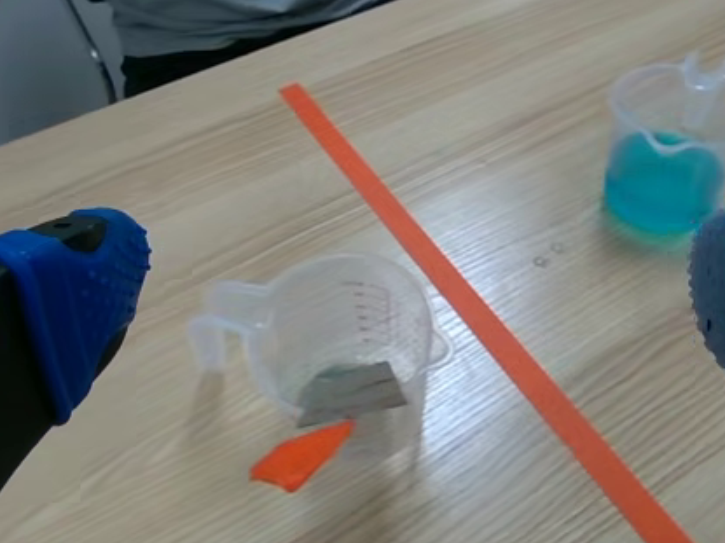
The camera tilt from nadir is 36 degrees.
